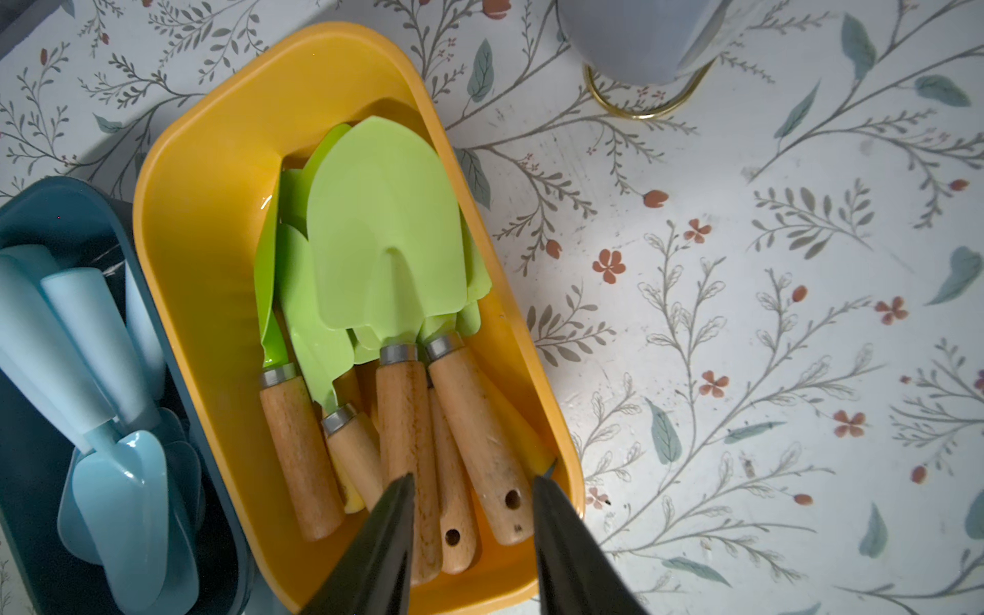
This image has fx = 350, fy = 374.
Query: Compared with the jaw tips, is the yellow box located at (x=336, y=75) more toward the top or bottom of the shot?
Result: top
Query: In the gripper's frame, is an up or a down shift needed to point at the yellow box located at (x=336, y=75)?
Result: up
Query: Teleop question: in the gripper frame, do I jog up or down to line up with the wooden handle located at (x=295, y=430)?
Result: down
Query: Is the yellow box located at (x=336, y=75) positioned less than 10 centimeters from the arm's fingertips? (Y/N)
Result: N
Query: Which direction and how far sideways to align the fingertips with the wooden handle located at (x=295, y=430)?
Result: 3.7 inches left
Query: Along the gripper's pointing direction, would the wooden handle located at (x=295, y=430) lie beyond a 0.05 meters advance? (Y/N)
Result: Y
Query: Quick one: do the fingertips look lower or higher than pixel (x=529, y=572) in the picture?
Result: higher
